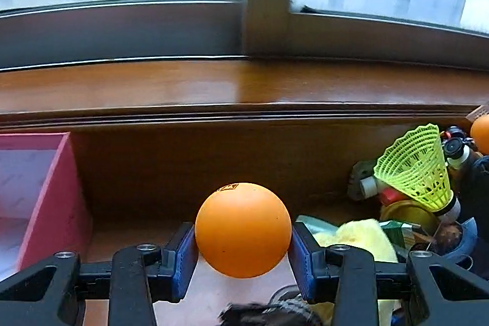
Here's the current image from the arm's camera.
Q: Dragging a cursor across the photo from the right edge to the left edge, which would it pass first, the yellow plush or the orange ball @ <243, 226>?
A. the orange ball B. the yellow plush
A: B
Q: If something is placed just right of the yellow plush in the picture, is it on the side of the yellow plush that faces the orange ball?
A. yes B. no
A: B
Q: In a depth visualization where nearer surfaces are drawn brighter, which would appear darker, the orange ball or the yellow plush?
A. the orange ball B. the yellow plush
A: B
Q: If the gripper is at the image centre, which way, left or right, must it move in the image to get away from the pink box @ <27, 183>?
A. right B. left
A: A
